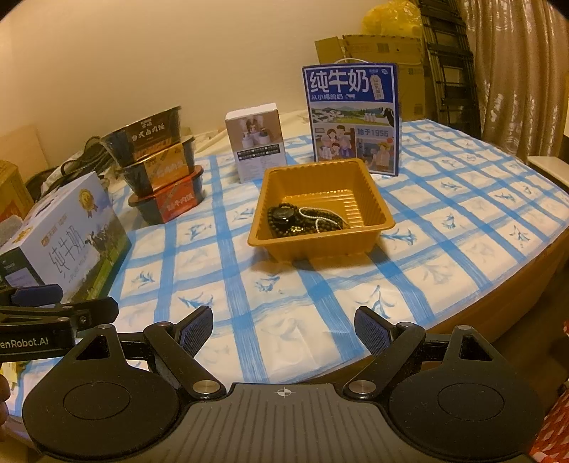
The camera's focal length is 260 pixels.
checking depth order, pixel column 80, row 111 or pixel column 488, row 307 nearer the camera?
Pixel column 488, row 307.
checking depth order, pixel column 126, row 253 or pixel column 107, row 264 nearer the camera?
Pixel column 107, row 264.
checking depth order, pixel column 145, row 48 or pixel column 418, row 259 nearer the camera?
Pixel column 418, row 259.
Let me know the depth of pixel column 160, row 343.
7.6 centimeters.
